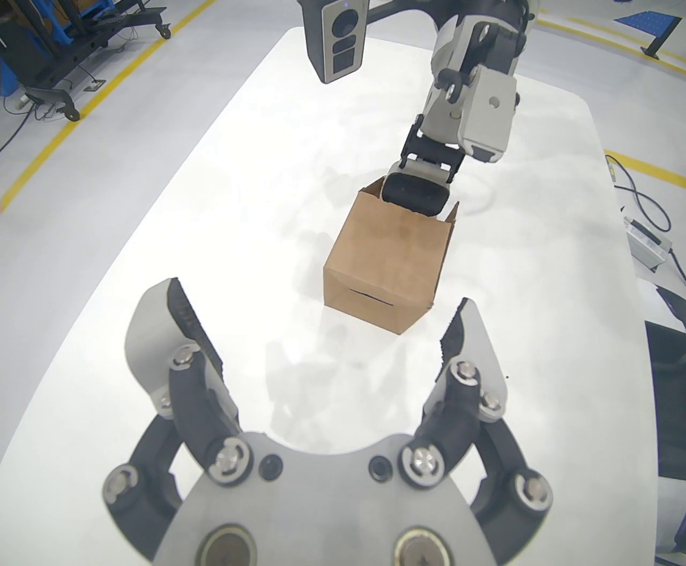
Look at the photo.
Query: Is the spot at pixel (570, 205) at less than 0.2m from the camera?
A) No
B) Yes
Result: A
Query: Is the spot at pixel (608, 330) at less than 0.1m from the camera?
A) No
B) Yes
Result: A
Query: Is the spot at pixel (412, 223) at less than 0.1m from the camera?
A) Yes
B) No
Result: B
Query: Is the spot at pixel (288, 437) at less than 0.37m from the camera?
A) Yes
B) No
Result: A
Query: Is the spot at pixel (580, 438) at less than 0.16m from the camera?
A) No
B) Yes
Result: A
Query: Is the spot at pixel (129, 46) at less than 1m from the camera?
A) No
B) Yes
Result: A
